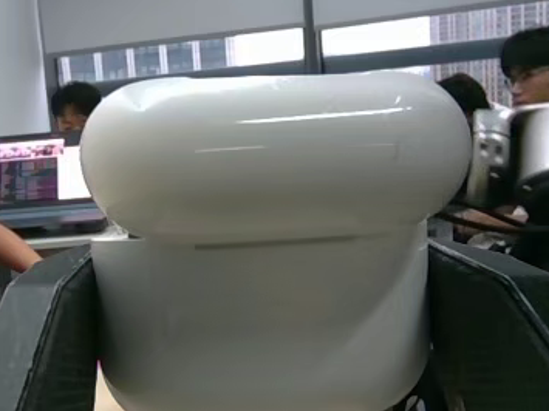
Query: More than 7 cm between the camera and the white case at <274, 244>?
Result: yes
Query: More than 17 cm between the camera and point <289, 213>?
Result: no
Query: More than 12 cm between the camera and point <319, 130>?
Result: no
Query: More than 20 cm between the camera and point <150, 173>?
Result: no
Query: More than 4 cm between the camera and point <460, 278>?
Result: yes
Query: More than 4 cm between the camera and point <127, 342>?
Result: yes
Query: Estimate the camera's range to point <449, 268>. [cm] Roughly is fine.
Result: Maybe 9 cm.
